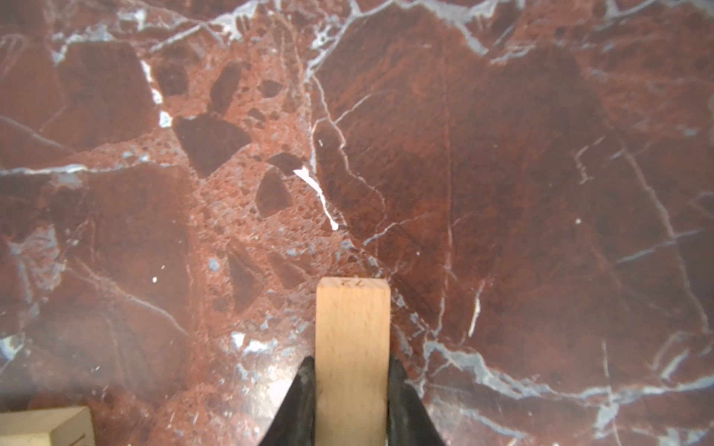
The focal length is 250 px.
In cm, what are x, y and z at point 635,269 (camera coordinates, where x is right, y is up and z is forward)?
(10.2, -1.5, 8.9)

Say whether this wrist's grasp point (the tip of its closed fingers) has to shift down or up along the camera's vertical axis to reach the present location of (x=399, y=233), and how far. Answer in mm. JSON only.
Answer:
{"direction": "up", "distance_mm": 47}

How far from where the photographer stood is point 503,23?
0.091 metres

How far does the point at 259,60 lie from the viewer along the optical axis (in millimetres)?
99

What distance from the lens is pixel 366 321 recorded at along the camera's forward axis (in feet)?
0.273

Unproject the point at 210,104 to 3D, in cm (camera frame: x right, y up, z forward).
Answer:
(-5.5, 4.5, 10.1)

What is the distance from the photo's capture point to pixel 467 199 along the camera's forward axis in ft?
0.307

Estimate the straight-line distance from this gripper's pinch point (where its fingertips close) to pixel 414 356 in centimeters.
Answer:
2.7

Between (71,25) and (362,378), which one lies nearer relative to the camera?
(362,378)

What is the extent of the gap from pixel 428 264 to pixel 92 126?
0.149 meters

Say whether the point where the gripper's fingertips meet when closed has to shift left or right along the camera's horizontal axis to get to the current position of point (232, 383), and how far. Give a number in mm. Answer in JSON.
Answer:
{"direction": "left", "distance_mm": 46}

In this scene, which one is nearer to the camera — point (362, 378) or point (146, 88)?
point (362, 378)

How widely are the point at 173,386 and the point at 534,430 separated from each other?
0.144 metres

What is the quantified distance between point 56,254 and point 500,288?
185 mm

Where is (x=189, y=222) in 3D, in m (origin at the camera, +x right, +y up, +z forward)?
(-0.065, 0.001, 0.104)

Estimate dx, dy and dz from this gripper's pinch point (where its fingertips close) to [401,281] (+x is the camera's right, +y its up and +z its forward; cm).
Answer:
(2.2, 3.0, 0.2)

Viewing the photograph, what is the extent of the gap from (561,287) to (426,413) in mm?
67

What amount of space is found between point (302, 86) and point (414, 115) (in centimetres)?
4.5

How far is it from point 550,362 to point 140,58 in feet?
0.643

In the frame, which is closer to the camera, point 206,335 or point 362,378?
point 362,378

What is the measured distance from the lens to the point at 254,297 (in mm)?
102

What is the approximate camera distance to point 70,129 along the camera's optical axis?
10.7cm

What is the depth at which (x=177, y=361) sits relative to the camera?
0.106 meters

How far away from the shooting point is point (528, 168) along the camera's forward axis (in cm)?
9.1

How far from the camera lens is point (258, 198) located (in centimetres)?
10.1
